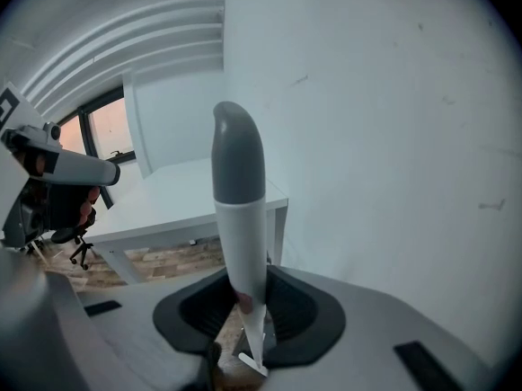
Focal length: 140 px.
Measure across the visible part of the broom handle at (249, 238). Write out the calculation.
Real span ≈ 2.6 cm
Endpoints: (220, 240), (266, 237)
Span in the image = √((266 - 220)² + (240 - 237)²) = 46 px
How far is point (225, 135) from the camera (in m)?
0.057
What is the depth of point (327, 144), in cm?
17.6
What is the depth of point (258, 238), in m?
0.070
